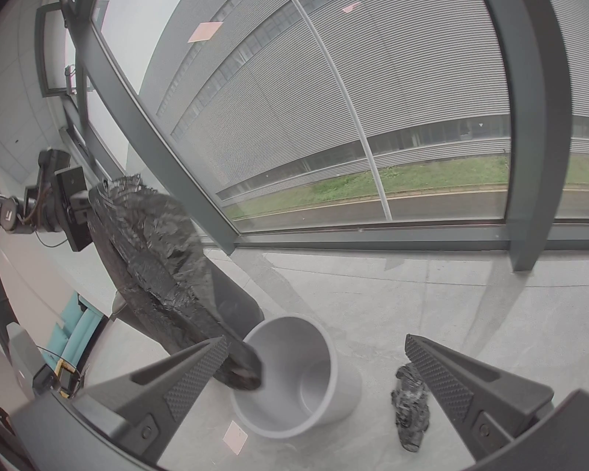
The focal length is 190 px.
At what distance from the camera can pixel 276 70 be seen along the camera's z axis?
0.446 meters

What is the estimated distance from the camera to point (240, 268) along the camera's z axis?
1.073 metres

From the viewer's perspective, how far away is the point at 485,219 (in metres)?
0.417

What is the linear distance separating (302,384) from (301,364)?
6.6 centimetres

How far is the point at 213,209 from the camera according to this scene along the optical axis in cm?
117.5

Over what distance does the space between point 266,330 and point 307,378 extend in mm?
223

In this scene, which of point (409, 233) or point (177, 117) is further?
point (177, 117)

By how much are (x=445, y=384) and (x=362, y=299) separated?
0.551 meters

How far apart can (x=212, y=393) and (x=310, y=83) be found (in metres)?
1.074

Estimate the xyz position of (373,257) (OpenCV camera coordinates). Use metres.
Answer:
(0.282, 0.078, 0.647)

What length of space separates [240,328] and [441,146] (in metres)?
0.785

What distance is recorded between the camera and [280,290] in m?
0.779

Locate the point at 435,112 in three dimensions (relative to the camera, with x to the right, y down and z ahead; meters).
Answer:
(0.325, -0.297, 0.333)

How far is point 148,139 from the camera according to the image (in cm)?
87.4

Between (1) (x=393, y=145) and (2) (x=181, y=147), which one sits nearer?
(1) (x=393, y=145)

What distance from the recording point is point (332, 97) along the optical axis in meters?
0.437

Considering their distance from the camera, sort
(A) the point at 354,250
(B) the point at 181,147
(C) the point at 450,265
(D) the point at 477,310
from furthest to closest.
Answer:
(B) the point at 181,147 > (A) the point at 354,250 > (C) the point at 450,265 > (D) the point at 477,310

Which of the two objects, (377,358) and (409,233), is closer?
(377,358)

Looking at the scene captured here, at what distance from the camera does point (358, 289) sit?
0.590 metres

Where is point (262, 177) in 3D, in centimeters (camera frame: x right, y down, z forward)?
(-13.7, -24.4, 79.5)

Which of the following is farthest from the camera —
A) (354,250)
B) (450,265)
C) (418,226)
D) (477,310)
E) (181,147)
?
(181,147)

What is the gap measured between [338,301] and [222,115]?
0.803 meters

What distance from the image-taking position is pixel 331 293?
0.636 meters
